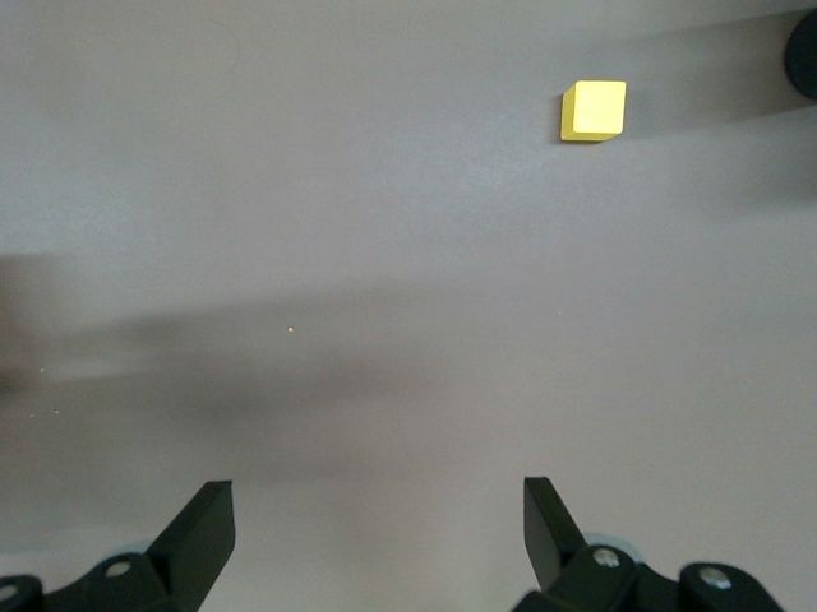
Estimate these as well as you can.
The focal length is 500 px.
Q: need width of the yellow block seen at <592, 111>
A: 2.5 in
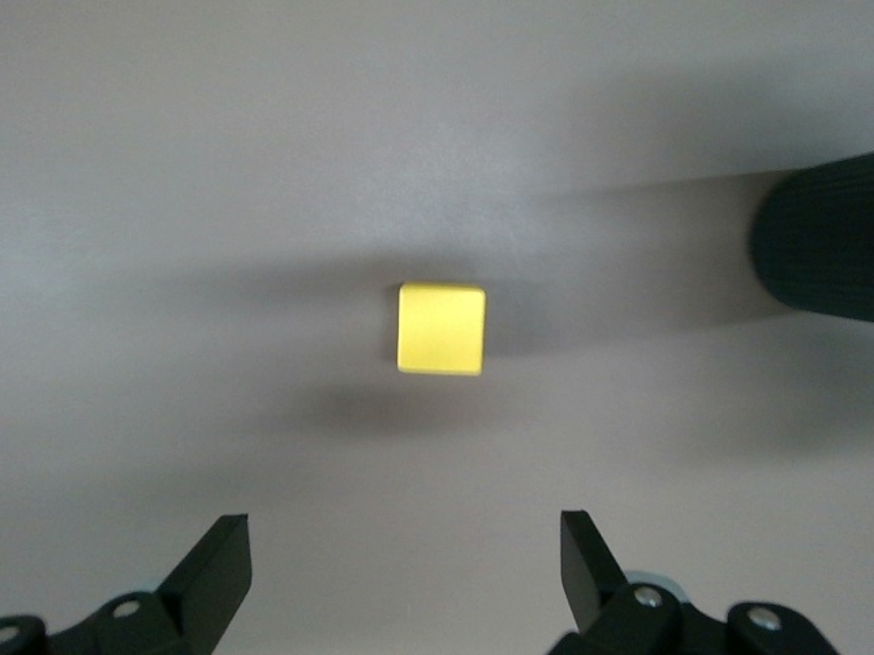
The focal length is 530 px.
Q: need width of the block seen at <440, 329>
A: 2.0 in
